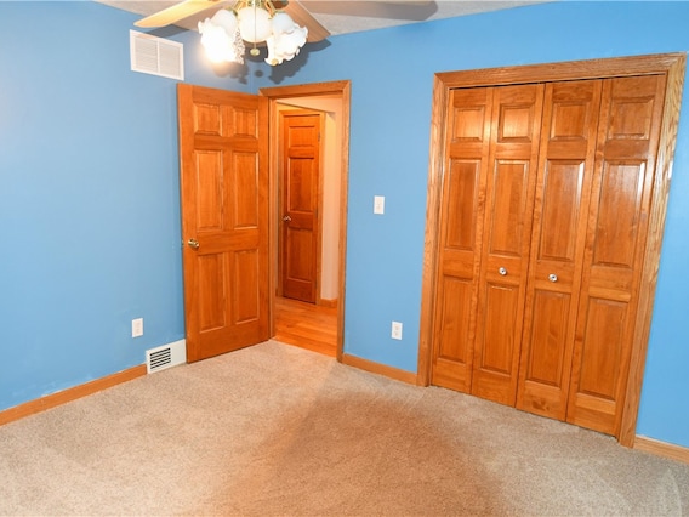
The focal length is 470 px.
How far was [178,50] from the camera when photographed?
3.26 m

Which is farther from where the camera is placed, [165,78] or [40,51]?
[165,78]

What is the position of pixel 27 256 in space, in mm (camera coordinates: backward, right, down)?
(-2678, -1774, -10)

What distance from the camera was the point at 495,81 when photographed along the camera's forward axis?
2.79 meters

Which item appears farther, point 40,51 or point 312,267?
point 312,267

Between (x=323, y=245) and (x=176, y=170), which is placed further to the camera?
(x=323, y=245)

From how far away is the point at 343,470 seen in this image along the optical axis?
7.72ft

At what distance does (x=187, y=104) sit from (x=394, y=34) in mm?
1491

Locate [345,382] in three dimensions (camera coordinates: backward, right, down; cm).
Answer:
(-334, 1, 88)

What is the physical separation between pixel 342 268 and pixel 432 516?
6.35 feet

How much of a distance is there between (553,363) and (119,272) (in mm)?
2828

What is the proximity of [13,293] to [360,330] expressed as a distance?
220 cm

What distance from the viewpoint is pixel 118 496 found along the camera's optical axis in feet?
6.99

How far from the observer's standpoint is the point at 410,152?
315cm

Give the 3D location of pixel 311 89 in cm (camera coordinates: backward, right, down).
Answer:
(-358, -25, -129)

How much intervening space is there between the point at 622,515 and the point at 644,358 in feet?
2.76

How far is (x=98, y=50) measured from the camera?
9.36 feet

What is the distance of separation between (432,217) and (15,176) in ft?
7.94

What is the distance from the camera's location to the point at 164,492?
2165 mm

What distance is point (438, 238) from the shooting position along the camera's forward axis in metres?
3.14

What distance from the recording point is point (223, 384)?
326 centimetres

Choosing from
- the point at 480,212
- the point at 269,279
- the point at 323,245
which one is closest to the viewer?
the point at 480,212

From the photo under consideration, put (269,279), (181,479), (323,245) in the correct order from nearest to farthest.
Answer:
1. (181,479)
2. (269,279)
3. (323,245)
